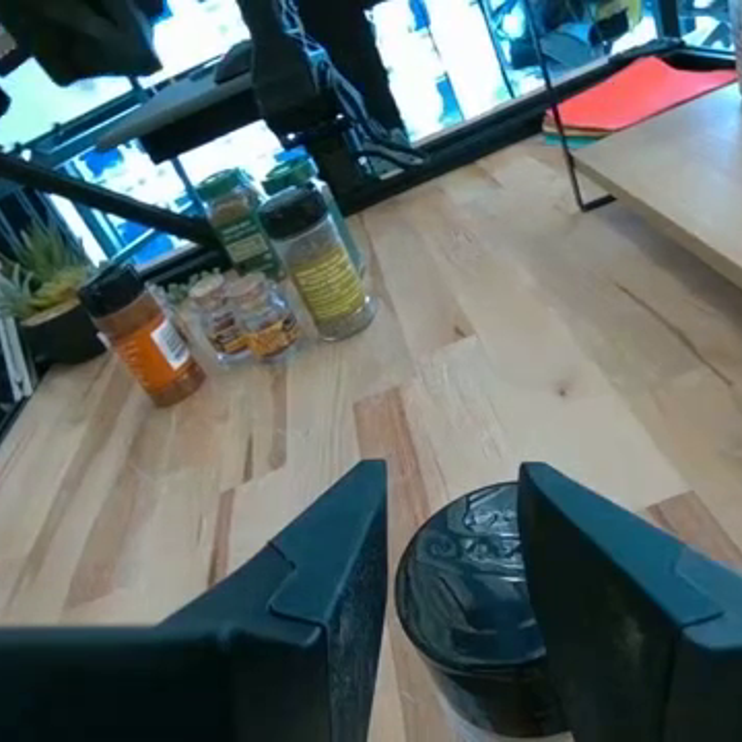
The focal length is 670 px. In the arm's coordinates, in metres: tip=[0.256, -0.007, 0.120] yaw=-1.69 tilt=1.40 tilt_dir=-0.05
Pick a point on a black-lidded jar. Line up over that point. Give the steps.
Black-lidded jar: at (473, 598)
Spot straight below the gripper: (495, 575)
Offset right in the image ≈ -0.005 m
Offset up in the image ≈ -0.004 m
Image right, in the arm's axes = (cos(yaw), sin(yaw)) = (cos(-1.69), sin(-1.69)) = (-0.119, -0.993)
Image up, in the arm's axes = (-sin(yaw), cos(yaw)) = (0.993, -0.119)
Move = offset right × image right + offset up × image up = -0.005 × (-0.119, -0.993) + (-0.004) × (0.993, -0.119) = (-0.003, 0.005) m
New position = tip + move = (0.256, -0.007) + (-0.003, 0.005) = (0.253, -0.002) m
Distance to move = √((-0.003)² + 0.005²) = 0.006 m
Lined up to begin with (within 0.02 m)? 0.006 < 0.02, so yes
